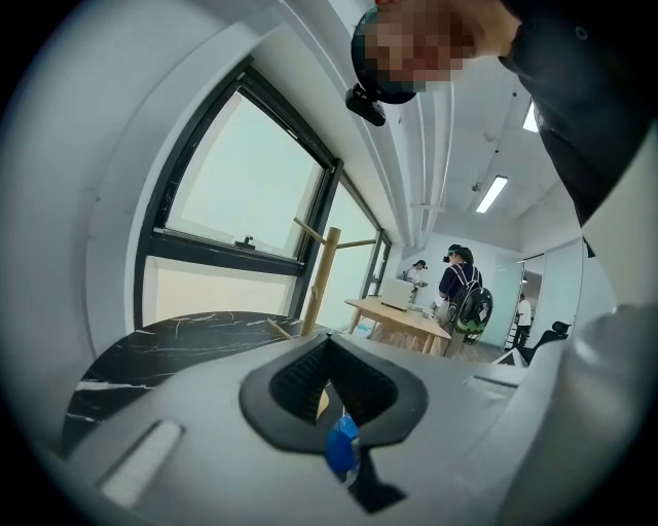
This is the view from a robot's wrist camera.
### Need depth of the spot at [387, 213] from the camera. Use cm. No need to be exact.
188 centimetres.

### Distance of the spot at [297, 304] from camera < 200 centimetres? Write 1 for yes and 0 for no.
1

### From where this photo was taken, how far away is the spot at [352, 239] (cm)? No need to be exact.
180 centimetres.

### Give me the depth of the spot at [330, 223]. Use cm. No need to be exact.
135 centimetres.

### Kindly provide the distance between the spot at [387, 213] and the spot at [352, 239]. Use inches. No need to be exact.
24 inches.

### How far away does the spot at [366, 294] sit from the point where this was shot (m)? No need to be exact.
2.59 metres.

